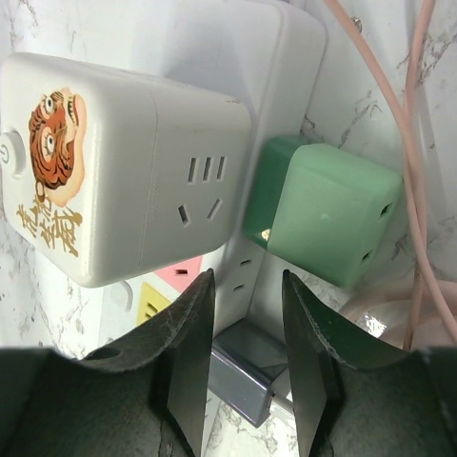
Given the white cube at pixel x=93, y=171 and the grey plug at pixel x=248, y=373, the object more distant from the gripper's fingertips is the white cube.
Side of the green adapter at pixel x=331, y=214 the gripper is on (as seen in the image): left
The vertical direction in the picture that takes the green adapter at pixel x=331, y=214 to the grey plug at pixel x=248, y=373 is down.
